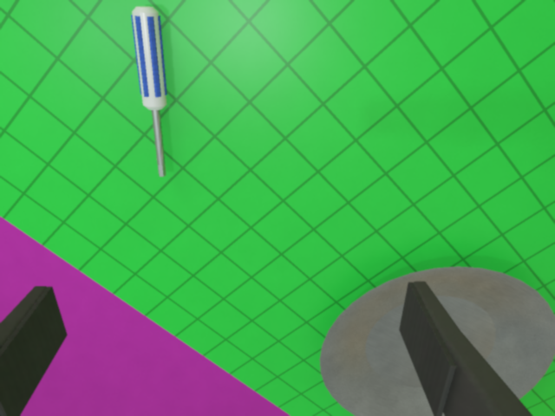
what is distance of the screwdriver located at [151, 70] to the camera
27.7 centimetres

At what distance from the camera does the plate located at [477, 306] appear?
38.9 centimetres

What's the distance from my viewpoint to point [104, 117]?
31.1 centimetres

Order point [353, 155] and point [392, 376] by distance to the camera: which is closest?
point [353, 155]

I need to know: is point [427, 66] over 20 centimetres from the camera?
yes

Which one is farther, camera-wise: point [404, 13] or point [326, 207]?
point [326, 207]

